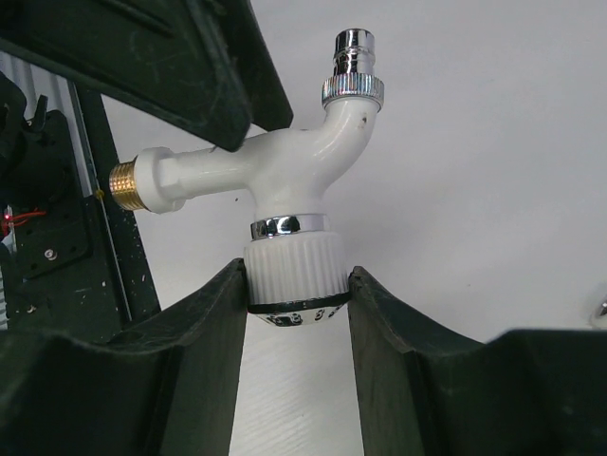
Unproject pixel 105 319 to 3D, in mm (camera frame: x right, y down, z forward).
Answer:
(-182, 84, 337)

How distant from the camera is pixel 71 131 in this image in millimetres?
424

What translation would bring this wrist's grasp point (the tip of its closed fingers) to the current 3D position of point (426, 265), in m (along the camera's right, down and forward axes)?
(0.109, 0.015, 0.177)

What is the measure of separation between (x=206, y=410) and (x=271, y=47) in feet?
1.446

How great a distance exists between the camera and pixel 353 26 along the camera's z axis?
1.458 feet

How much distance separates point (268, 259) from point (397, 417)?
65 mm

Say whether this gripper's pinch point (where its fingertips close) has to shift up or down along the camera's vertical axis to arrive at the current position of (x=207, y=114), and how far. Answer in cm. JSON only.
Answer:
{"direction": "up", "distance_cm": 5.1}

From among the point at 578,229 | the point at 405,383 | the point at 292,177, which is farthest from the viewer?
the point at 578,229

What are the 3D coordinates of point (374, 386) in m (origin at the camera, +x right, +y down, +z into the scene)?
(0.018, 0.040, 0.094)

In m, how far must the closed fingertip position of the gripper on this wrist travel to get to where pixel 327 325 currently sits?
0.180

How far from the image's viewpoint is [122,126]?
42.4 cm

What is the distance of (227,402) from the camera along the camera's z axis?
0.352 ft

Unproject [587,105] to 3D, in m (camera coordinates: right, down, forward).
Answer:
(0.285, -0.122, 0.370)

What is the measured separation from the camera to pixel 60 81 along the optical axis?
1.501 feet

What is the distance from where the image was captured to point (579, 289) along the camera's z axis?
0.305 meters

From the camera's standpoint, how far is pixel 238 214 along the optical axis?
364mm

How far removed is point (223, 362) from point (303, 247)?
0.140 ft

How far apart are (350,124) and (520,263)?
26.3 cm

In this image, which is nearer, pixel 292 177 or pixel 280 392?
pixel 292 177

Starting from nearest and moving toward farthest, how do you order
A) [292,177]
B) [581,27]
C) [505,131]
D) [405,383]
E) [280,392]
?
1. [405,383]
2. [292,177]
3. [280,392]
4. [505,131]
5. [581,27]

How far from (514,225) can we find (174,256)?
0.315m

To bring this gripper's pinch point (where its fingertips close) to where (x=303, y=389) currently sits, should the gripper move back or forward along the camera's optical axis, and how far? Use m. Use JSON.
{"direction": "forward", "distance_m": 0.149}

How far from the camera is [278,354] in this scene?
0.311m

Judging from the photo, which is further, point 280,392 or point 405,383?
point 280,392

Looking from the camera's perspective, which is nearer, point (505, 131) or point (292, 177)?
point (292, 177)

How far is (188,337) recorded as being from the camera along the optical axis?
0.075m

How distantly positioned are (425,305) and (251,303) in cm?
22.6
